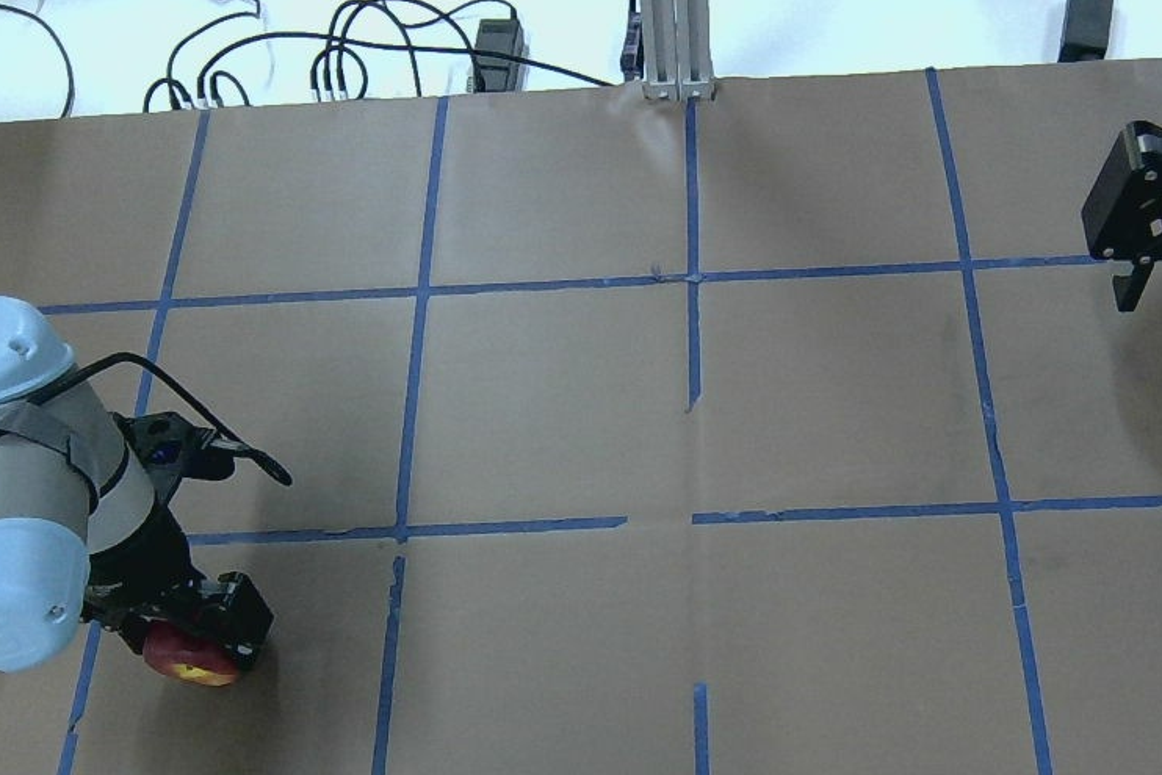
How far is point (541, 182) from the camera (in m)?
1.039
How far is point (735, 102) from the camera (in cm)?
106.0
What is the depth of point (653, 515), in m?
0.883
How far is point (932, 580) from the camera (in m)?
0.853
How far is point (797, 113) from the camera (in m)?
1.048
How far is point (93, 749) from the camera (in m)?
0.831
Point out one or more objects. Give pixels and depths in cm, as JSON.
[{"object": "aluminium frame post", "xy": [675, 11], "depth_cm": 97.4}, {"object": "black power brick", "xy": [1087, 25], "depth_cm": 115.4}]
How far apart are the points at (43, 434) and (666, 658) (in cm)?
44.4
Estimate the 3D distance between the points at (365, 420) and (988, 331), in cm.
54.2
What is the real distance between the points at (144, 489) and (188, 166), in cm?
54.0
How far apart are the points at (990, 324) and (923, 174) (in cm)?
17.2
